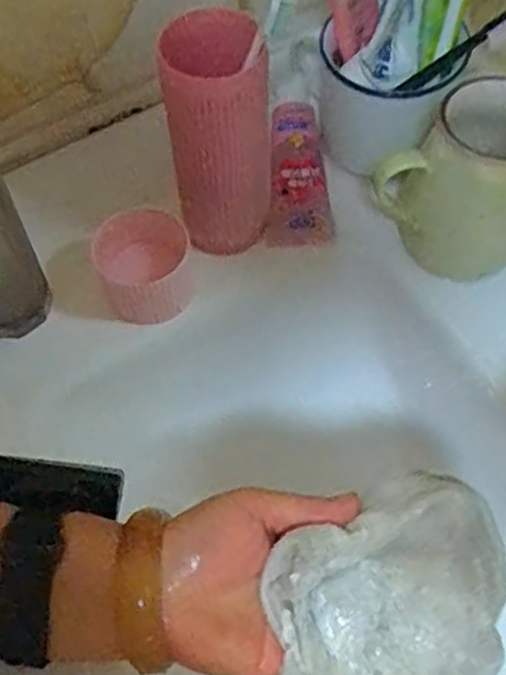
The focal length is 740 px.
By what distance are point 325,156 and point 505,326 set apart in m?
0.175

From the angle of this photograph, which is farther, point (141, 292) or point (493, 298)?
point (493, 298)

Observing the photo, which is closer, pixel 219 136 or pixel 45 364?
pixel 219 136

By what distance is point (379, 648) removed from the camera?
35.0cm

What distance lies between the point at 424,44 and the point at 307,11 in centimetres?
12.2

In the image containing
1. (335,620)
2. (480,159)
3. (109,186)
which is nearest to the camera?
(335,620)

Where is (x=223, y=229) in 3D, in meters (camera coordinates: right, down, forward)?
(-0.020, -0.075, 0.505)

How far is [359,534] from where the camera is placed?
1.141 ft

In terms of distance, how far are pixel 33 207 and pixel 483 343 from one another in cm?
34.5

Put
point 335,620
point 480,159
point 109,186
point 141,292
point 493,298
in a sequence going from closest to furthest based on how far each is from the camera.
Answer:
1. point 335,620
2. point 480,159
3. point 141,292
4. point 493,298
5. point 109,186

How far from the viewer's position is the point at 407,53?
1.680ft

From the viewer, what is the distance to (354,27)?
0.502 meters

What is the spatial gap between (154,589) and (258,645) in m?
0.060

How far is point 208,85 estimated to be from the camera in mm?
402

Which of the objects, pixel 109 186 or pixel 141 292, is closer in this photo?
pixel 141 292

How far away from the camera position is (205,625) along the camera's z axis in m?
0.336

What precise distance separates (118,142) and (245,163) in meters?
0.148

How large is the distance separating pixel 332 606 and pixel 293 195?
0.971 ft

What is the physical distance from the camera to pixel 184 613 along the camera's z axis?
1.092 feet

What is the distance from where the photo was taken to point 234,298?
51.1cm

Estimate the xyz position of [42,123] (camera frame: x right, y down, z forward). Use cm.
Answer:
(-15.4, -15.7, 53.3)

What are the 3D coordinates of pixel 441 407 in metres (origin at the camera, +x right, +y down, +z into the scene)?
(0.134, 0.050, 0.532)

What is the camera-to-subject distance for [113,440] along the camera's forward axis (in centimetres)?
51.3
